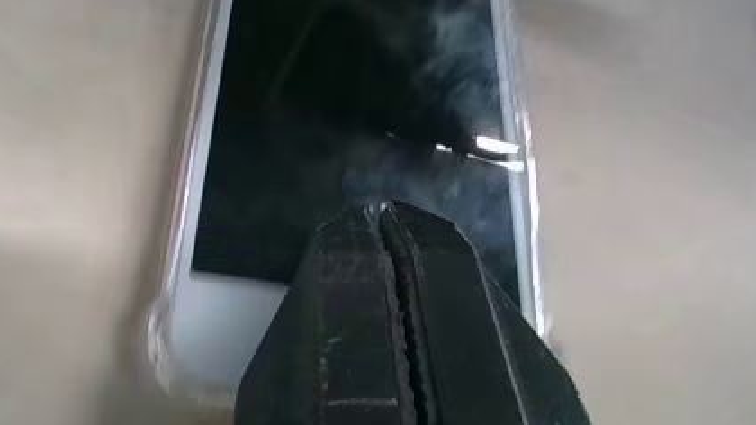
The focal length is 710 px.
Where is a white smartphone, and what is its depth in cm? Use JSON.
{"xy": [359, 71], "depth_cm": 12.5}
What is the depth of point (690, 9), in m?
0.16
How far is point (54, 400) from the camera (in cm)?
9.1
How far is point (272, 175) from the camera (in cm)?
11.2
